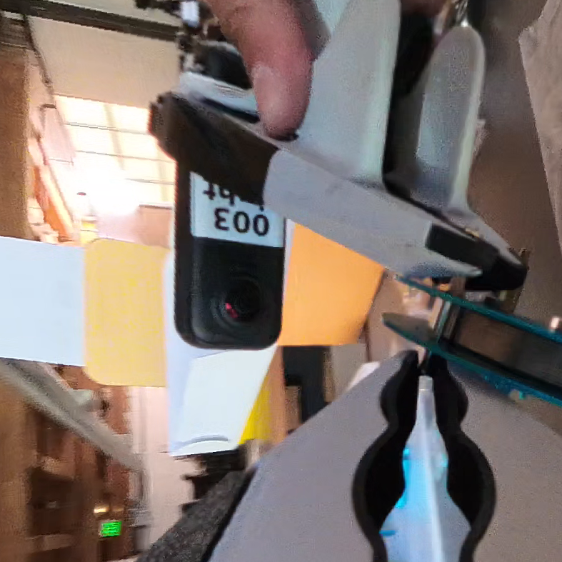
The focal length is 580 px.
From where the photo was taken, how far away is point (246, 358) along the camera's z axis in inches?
25.44

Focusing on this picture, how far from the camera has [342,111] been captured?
15.9 centimetres

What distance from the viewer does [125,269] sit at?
147.1 centimetres

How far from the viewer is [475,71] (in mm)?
160

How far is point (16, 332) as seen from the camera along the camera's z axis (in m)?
1.337

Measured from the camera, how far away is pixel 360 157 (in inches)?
5.92

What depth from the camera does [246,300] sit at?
0.269 metres

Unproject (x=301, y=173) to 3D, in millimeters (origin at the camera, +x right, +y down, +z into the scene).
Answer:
(7, -25, 155)

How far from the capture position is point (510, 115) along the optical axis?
0.316 metres

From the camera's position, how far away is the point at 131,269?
4.836 ft
